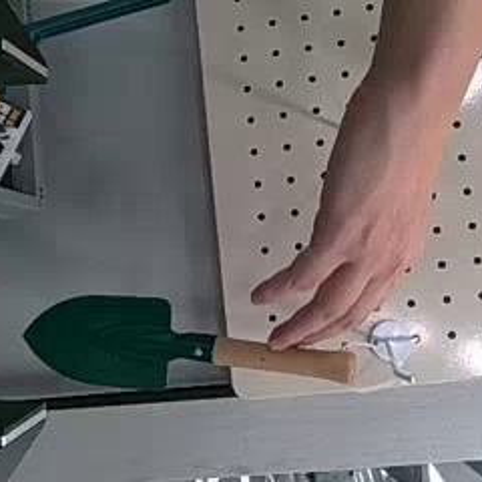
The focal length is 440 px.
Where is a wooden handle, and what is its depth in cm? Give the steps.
Pixel: (330, 366)
Opposite edges: (213, 352), (355, 368)
Apparent size = √((355 − 213)² + (368 − 352)²) = 143 px
Physical size ≈ 8.9 cm
Depth = focal length × physical size ÷ apparent size = 440 × 8.9 ÷ 143 = 27.4 cm
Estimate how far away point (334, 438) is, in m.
0.384
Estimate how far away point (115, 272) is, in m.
0.416
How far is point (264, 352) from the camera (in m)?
0.277
